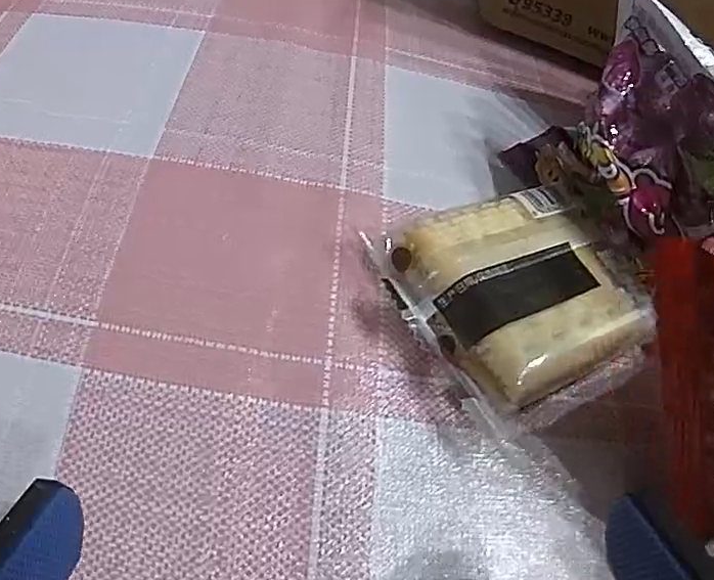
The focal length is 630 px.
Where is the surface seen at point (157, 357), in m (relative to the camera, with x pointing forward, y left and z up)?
(0.148, 0.049, -0.016)

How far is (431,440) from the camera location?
15.2 centimetres

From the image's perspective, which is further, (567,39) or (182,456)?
(567,39)

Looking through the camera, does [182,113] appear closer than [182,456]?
No

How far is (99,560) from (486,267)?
119 mm

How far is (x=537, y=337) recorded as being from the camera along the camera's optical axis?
6.12 inches

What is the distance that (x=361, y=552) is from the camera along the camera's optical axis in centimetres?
13.1

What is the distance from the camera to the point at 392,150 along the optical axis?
0.21 meters

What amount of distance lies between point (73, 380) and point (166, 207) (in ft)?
0.20

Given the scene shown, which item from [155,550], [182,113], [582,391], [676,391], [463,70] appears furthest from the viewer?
[463,70]

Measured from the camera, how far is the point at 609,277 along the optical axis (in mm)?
174

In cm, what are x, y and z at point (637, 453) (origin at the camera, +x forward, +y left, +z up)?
(16.3, -8.1, -4.6)

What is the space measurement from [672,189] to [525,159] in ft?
0.21

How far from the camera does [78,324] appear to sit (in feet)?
0.48

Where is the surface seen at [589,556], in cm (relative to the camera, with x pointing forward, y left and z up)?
(14.2, -6.0, -6.7)

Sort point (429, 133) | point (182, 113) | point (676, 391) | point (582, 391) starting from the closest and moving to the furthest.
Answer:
1. point (676, 391)
2. point (582, 391)
3. point (182, 113)
4. point (429, 133)

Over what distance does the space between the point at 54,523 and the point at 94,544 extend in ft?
0.11

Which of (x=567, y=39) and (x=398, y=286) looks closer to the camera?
(x=398, y=286)

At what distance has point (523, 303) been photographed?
16.0 cm

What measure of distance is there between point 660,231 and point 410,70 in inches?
4.82

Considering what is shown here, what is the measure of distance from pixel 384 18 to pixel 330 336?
0.553 ft

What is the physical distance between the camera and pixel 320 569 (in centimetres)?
12.7

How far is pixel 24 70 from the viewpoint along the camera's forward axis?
19.7 cm
